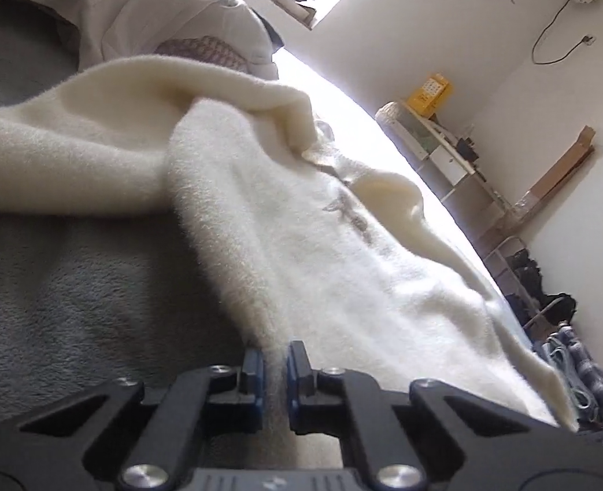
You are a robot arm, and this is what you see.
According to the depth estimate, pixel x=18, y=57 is 29 centimeters from the camera.
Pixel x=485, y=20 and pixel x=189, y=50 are 257 centimeters apart.
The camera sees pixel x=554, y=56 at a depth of 227 centimeters.
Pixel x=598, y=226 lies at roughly 179 centimeters from the camera.
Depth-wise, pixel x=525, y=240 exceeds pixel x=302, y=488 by 204 centimeters.
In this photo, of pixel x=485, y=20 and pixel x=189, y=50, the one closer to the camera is pixel x=189, y=50.
